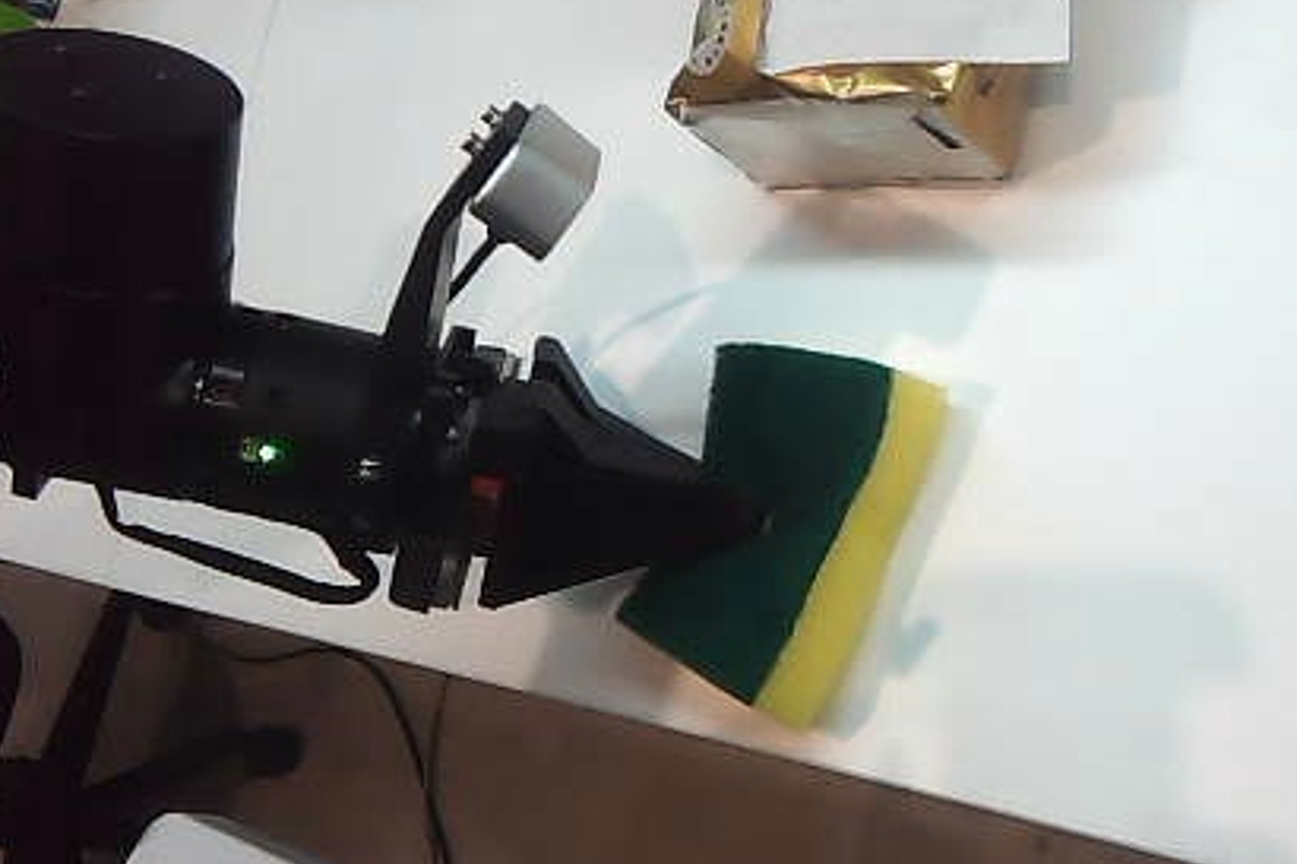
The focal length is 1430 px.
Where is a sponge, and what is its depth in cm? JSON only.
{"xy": [801, 533], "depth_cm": 40.5}
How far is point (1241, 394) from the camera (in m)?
0.36
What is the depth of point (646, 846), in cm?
148.7
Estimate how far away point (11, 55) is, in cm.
33.8
